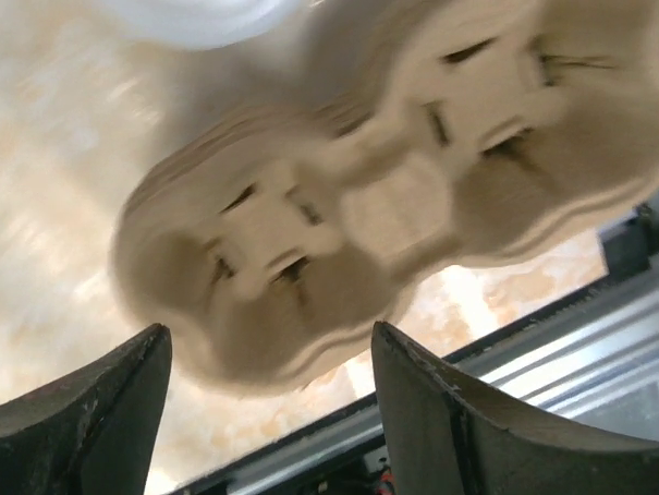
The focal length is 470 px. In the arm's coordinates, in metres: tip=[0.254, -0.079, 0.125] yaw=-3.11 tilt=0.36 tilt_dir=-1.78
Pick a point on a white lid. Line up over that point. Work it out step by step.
White lid: pixel (192, 24)
Going straight down, the gripper lands at: (259, 232)
Error right in the image ~ -0.021 m
Error up in the image ~ 0.084 m
Image right, in the arm's axes = (cos(yaw), sin(yaw)) = (cos(-3.11), sin(-3.11)) = (-1.000, -0.032)
Image up, in the arm's axes = (-sin(yaw), cos(yaw)) = (0.032, -1.000)
Move = error right * image right + error up * image up = -0.021 * (-1.000, -0.032) + 0.084 * (0.032, -1.000) = (0.024, -0.083) m
New position = tip + move = (0.254, -0.079) + (0.024, -0.083) = (0.278, -0.162) m
Length of the move = sqrt(0.024**2 + (-0.083)**2) = 0.086 m
Lined up before moving (within 0.02 m)? 0.086 >= 0.02, so no
